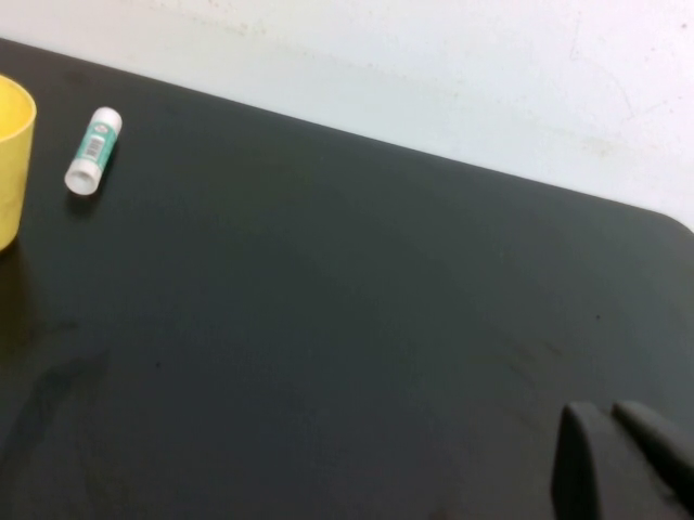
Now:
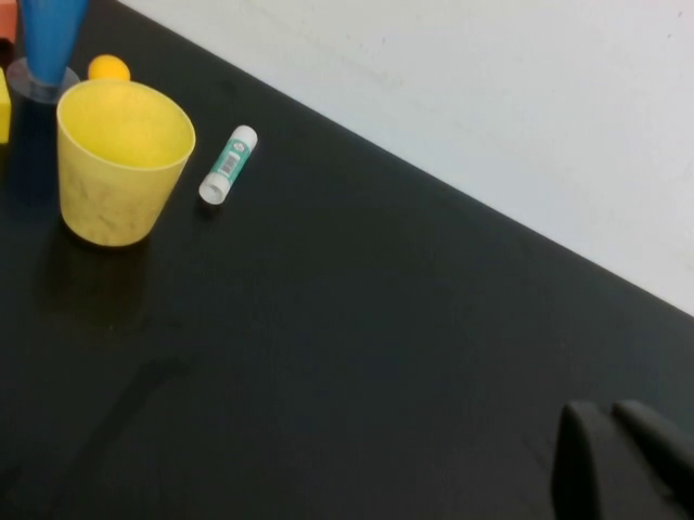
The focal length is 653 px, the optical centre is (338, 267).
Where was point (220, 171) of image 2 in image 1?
[85, 156]
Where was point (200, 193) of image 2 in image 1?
[67, 185]
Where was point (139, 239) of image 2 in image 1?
[6, 245]
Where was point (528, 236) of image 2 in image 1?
[435, 162]
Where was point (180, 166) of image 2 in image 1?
[24, 140]
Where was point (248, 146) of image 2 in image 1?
[112, 127]
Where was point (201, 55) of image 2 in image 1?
[36, 52]
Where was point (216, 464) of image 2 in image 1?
[157, 460]
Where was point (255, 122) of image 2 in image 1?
[115, 106]
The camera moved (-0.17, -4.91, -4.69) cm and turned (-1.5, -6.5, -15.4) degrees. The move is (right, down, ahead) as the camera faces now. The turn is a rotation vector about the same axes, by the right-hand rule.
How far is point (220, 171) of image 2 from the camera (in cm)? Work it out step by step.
Match in image 1: (85, 156)
Lens distortion: small
Corrected for the turn = (85, 156) rotated by (1.5, 6.5, 15.4) degrees = (204, 91)
Shift in y = 91 - 171 = -80 px
Pixels from centre = 91 - 267 = -176 px
Depth = (focal length · move down - pixels from centre · move ahead) / shift = (653 · (-4.91) - (-176) · (-4.69)) / (-80) = (-3206.23 - 825.44) / (-80) = -4031.67 / (-80) = 50.4 cm
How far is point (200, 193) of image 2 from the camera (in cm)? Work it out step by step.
Match in image 1: (67, 185)
Lens distortion: small
Corrected for the turn = (67, 185) rotated by (1.5, 6.5, 15.4) degrees = (181, 114)
Shift in y = 114 - 193 = -79 px
Pixels from centre = 114 - 267 = -153 px
Depth = (focal length · move down - pixels from centre · move ahead) / shift = (653 · (-4.91) - (-153) · (-4.69)) / (-79) = (-3206.23 - 717.57) / (-79) = -3923.8 / (-79) = 49.7 cm
